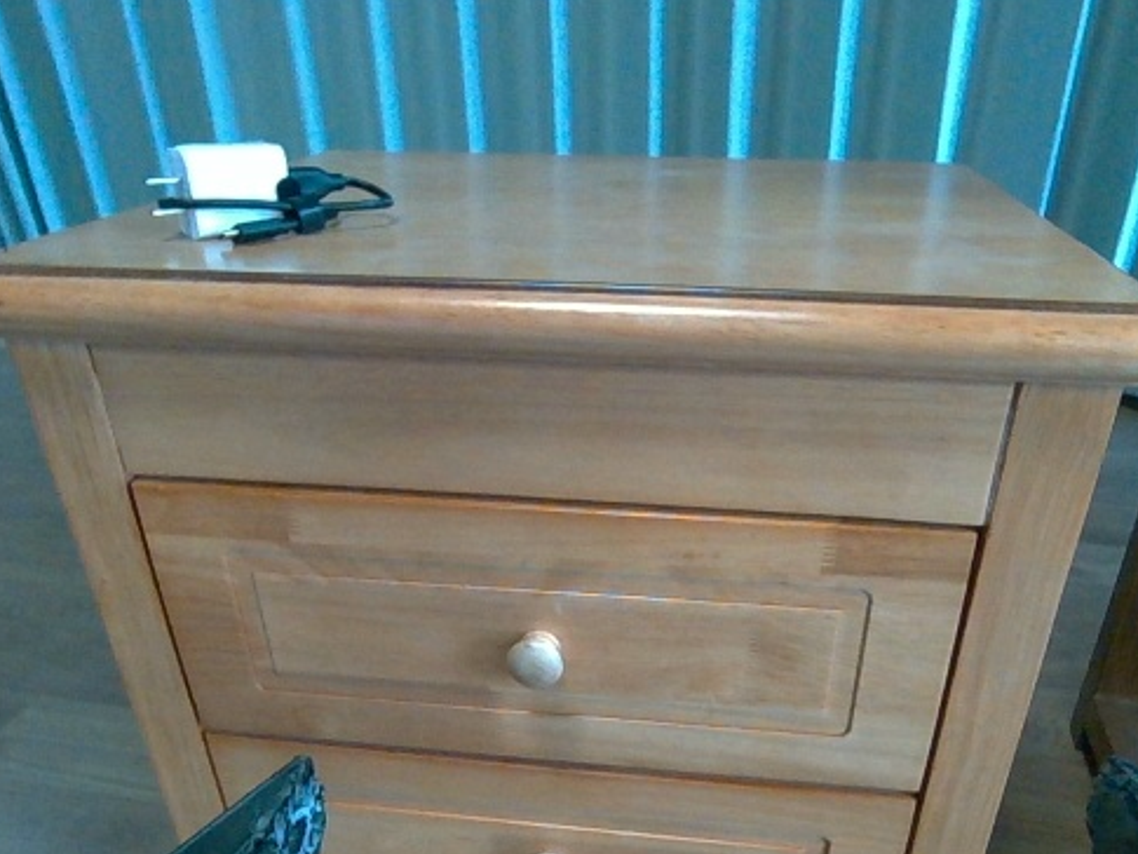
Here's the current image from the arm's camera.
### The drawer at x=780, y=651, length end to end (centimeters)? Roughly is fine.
37 cm

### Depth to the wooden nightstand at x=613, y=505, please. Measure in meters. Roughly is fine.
0.39 m

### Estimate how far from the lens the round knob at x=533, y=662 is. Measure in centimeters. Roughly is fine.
42 cm

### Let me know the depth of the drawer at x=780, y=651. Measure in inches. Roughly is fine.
16 in

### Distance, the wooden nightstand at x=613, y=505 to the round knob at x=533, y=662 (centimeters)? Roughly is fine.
8 cm

